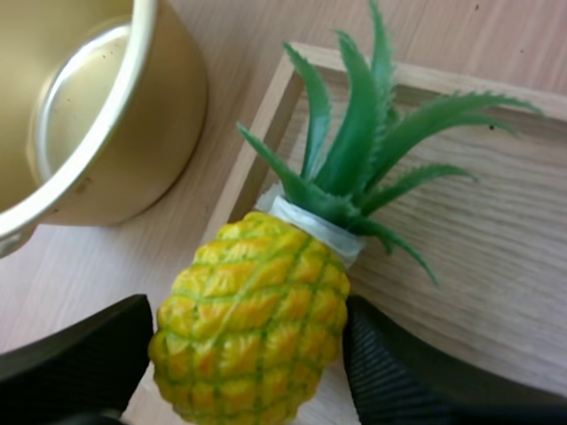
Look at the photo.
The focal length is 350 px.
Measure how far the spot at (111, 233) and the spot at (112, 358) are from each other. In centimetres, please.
12.5 cm
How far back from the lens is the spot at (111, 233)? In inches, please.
7.8 in
